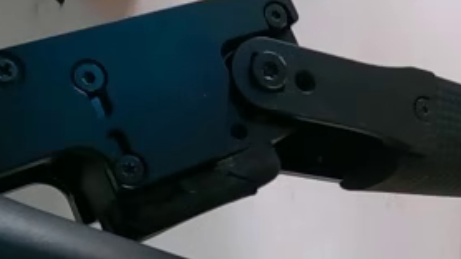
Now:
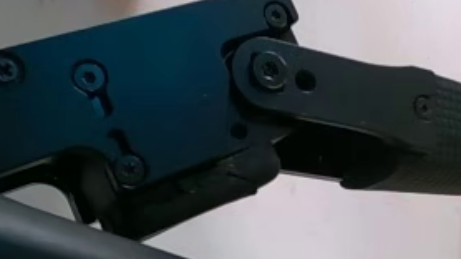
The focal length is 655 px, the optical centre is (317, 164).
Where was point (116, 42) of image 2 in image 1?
on the gripper
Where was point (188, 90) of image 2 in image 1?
on the gripper
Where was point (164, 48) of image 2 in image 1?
on the gripper
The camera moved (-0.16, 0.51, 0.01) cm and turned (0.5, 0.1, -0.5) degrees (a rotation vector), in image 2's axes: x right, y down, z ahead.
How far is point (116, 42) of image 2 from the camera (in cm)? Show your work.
Match in image 1: it moves with the camera, so can't triangulate
Depth ≈ 8.5 cm
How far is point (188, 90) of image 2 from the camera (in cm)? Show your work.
Match in image 1: it moves with the camera, so can't triangulate
Depth ≈ 8.8 cm
